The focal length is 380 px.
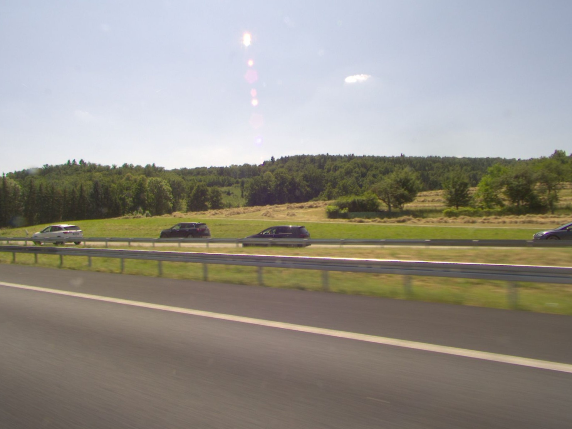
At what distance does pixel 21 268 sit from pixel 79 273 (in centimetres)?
341

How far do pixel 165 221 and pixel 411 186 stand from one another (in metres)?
36.7

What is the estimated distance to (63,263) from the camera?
50.1 feet

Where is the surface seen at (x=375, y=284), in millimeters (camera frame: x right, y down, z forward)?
(2461, 1857, 10508)

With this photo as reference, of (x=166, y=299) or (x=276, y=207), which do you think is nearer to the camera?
(x=166, y=299)

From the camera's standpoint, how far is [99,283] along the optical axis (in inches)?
401

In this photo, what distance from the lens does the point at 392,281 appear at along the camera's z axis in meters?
10.8

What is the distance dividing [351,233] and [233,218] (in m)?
19.4

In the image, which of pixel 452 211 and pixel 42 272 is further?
pixel 452 211

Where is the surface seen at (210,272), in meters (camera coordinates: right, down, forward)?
(-2.55, 1.89, 12.67)

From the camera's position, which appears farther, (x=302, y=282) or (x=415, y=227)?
(x=415, y=227)

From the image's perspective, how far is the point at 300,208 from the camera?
6900cm

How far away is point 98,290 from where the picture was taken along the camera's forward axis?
29.2 ft

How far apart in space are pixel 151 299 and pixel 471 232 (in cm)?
3536

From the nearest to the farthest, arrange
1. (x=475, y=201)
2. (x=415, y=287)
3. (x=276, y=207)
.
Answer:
(x=415, y=287) → (x=475, y=201) → (x=276, y=207)

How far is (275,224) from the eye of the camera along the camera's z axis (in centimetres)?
4571

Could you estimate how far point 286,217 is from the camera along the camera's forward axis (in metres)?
57.4

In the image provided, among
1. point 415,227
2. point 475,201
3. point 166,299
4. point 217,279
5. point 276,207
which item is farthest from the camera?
point 276,207

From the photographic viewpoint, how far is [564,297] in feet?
29.4

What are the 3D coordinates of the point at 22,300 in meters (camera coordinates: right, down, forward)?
(-5.59, 1.75, 7.69)

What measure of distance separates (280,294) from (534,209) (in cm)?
5957

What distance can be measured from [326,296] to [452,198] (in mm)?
55932

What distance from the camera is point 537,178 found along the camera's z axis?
54655 millimetres
